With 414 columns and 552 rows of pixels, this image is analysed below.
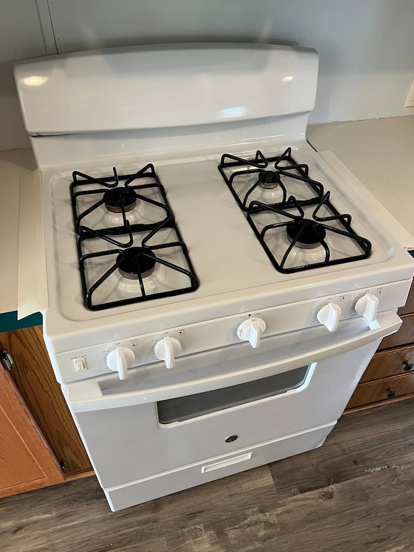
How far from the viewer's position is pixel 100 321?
0.67 meters

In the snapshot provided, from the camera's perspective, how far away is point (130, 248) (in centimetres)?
76

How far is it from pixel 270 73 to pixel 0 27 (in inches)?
23.3

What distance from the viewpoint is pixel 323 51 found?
45.2 inches

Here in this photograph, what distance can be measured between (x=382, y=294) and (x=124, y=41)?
79cm

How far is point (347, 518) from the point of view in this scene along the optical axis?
4.38 feet

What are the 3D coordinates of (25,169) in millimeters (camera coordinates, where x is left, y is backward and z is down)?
(426, -1028, -249)

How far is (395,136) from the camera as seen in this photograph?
49.2 inches

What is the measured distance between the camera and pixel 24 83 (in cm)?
89

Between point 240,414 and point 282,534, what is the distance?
555 mm

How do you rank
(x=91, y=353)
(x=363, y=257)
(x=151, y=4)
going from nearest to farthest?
(x=91, y=353) < (x=363, y=257) < (x=151, y=4)

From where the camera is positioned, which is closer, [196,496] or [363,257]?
[363,257]

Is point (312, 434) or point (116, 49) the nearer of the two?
point (116, 49)

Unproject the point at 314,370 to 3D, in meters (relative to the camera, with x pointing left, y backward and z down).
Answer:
(-0.24, -0.96, 0.21)

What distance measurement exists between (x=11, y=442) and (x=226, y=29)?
111cm

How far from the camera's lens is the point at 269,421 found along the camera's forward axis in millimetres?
1083

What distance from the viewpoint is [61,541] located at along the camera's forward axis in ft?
4.14

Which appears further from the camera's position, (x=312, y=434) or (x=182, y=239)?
(x=312, y=434)

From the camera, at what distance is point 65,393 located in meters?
0.75

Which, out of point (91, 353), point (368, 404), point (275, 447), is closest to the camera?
point (91, 353)

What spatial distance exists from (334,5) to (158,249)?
0.79 meters

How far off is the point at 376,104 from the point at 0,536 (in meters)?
1.67

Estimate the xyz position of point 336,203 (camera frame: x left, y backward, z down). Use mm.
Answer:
(-277, -939, -155)
